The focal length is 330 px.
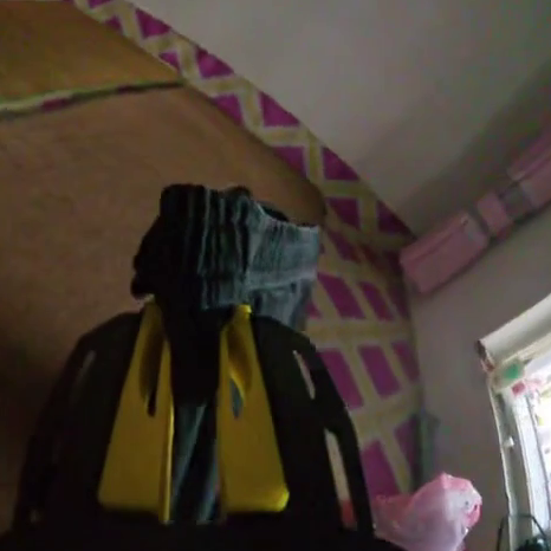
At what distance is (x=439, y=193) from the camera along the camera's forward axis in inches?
89.85

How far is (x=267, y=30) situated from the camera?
74.44 inches

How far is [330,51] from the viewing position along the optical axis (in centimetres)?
192.0

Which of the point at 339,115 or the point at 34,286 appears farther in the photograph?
the point at 339,115

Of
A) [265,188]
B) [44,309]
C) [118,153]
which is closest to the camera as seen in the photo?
[44,309]

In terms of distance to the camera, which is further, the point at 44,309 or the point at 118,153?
the point at 118,153

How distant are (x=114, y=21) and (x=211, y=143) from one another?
4.985 ft

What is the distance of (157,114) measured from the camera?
1.38 metres

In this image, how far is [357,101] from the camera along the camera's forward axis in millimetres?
2065

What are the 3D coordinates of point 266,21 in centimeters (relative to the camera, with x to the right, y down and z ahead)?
(4.2, -164.3, 186.2)

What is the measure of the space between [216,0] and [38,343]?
2367 millimetres

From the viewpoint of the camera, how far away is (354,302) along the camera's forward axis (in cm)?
156.6

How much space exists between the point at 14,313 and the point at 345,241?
70.13 inches

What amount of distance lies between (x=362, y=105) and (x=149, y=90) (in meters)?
1.35

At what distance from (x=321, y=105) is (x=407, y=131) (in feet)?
1.96

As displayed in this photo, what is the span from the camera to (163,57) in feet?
6.58

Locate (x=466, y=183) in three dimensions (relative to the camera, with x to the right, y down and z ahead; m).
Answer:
(1.384, -0.646, 2.212)

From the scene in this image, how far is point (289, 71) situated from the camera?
6.624ft

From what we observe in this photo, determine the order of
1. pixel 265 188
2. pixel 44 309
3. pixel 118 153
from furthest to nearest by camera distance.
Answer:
pixel 265 188 > pixel 118 153 > pixel 44 309

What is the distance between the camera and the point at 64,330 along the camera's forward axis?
54.2 centimetres

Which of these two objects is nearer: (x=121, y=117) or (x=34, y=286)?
(x=34, y=286)

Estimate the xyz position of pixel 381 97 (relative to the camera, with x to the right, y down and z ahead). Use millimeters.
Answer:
(740, -1144, 2030)

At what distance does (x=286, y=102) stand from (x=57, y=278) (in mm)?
2003
